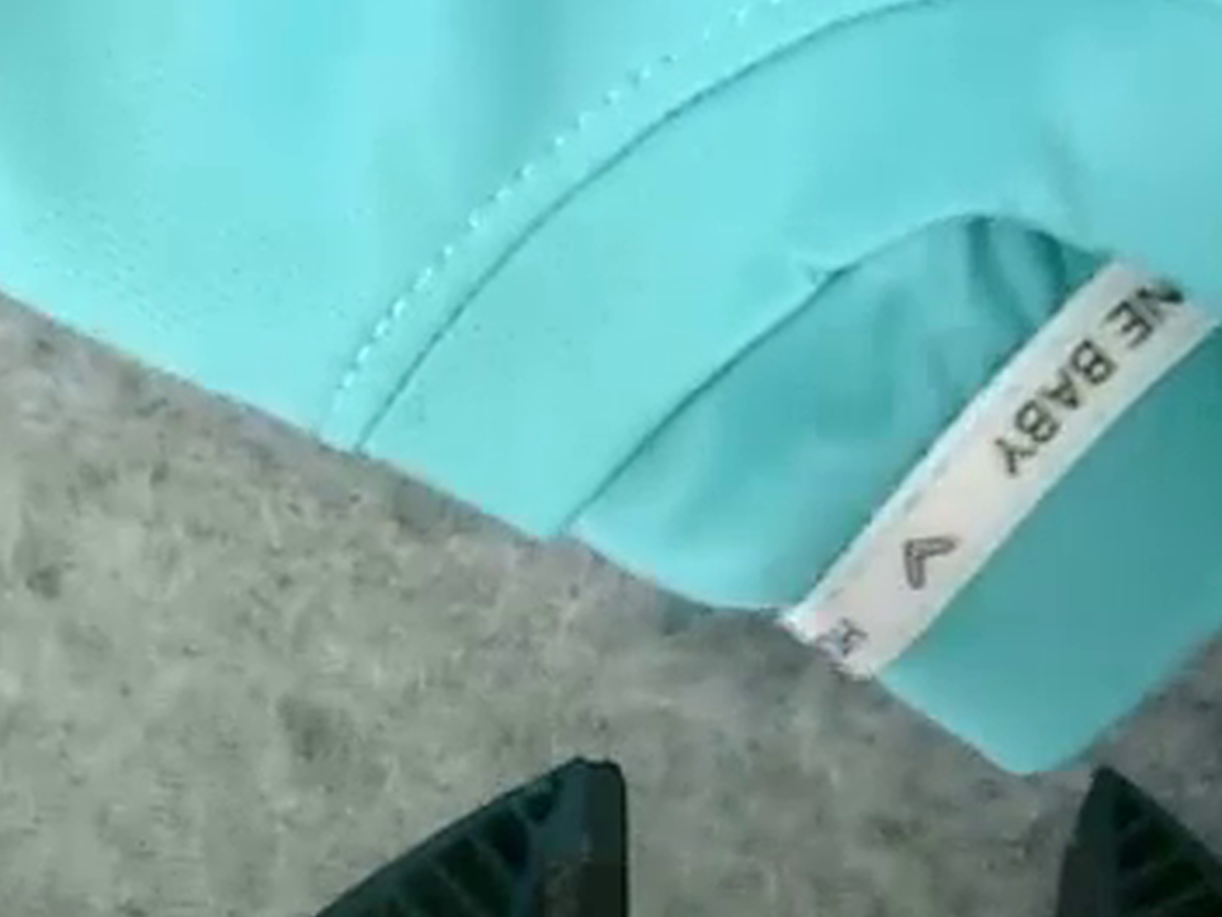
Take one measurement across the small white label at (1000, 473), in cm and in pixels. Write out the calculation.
Actual span ≈ 1.1 cm
Opposite edges: (951, 426), (1036, 507)
Apparent span = √((1036 - 951)² + (507 - 426)²) = 117 px
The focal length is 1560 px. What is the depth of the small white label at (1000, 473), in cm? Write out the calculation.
Distance = focal length × actual span / apparent span = 1560 × 1.1 / 117 = 14.7 cm
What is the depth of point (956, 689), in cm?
15.1
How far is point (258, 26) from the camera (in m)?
0.141
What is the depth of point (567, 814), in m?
0.122
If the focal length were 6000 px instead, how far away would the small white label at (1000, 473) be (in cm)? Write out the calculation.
Distance = focal length × actual span / apparent span = 6000 × 1.1 / 117 = 56.4 cm
